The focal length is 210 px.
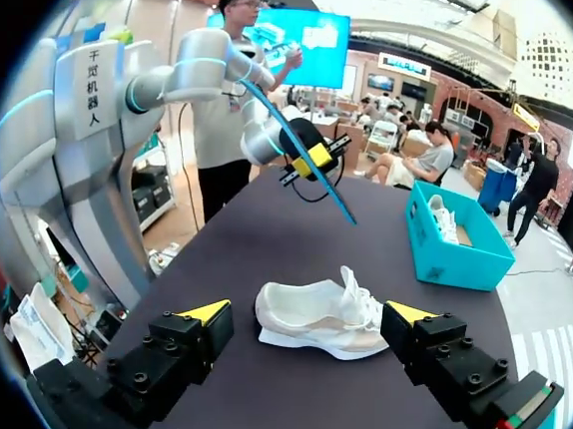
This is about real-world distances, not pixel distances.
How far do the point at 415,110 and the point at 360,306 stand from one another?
24.602 ft

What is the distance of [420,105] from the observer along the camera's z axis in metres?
5.243

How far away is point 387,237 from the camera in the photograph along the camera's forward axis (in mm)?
601

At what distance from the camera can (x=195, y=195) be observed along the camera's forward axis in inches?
91.97

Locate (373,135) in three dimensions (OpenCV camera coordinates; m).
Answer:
(1.626, -1.549, 3.576)

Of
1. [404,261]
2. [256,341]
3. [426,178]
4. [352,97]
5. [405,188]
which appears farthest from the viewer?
[352,97]

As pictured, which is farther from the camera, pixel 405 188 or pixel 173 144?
pixel 173 144

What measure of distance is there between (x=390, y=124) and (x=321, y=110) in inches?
54.68

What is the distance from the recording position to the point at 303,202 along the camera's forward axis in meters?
0.766

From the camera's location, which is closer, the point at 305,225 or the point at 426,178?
the point at 305,225

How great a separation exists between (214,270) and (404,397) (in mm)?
504

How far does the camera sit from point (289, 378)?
0.280m

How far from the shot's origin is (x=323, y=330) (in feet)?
0.938

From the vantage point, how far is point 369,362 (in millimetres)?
295

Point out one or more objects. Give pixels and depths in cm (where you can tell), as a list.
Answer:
- insole [295,143]: 22.9 cm
- shoe [319,317]
- teal box [465,258]: 36.8 cm

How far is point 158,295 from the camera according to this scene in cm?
40.8

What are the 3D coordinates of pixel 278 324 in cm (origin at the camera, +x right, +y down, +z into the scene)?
(-1.6, 17.1, 29.7)

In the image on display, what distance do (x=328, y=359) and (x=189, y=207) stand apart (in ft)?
7.144
